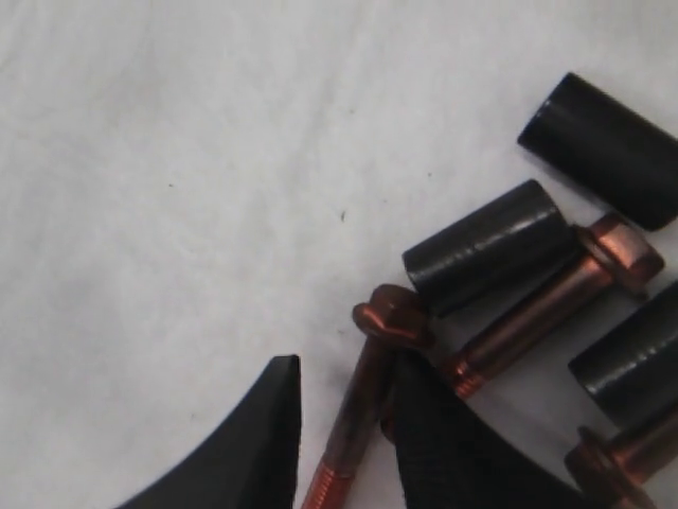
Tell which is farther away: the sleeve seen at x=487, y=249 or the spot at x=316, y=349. the spot at x=316, y=349
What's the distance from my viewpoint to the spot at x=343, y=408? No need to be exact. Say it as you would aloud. thirteen centimetres
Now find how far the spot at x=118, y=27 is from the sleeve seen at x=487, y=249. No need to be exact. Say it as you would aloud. eleven centimetres
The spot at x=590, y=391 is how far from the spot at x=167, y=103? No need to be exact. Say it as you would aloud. twelve centimetres
